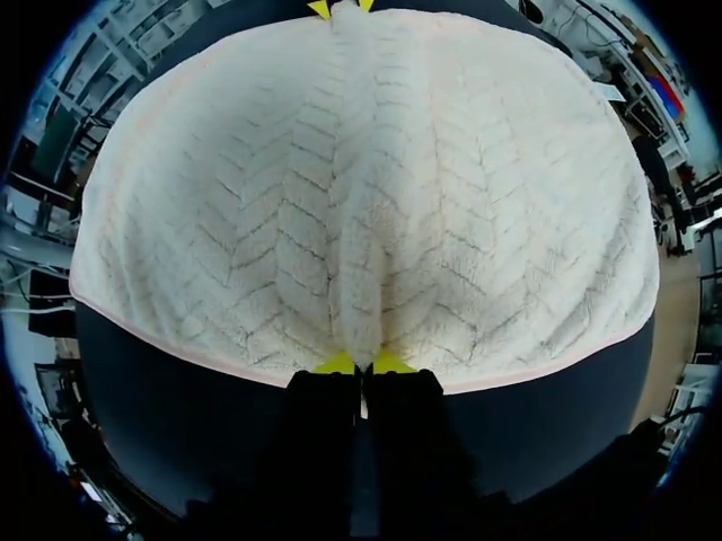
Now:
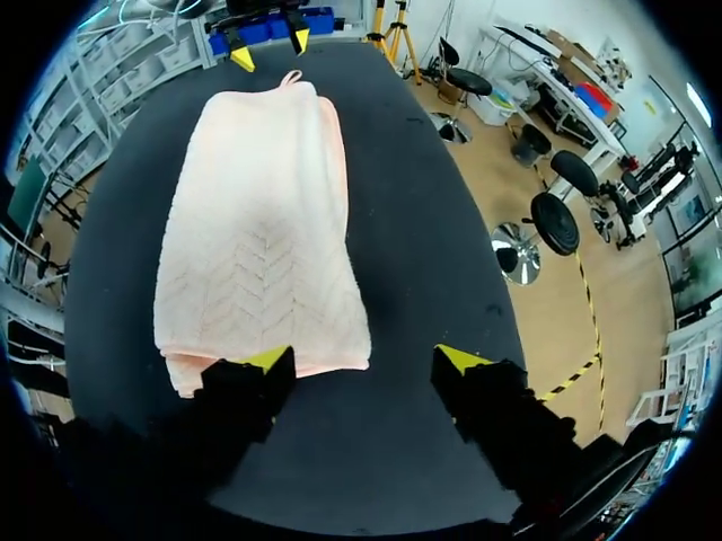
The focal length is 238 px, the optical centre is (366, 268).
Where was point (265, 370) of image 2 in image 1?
on the gripper
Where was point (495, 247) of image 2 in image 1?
hidden
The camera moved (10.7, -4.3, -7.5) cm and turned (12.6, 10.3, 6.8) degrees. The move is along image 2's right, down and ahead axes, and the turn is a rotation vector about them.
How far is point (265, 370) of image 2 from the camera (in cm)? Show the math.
In image 1: it moves with the camera, so can't triangulate
Depth by eye ≈ 7.4 cm
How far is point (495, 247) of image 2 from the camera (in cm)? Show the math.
In image 1: hidden, so can't triangulate
Depth by eye ≈ 107.1 cm
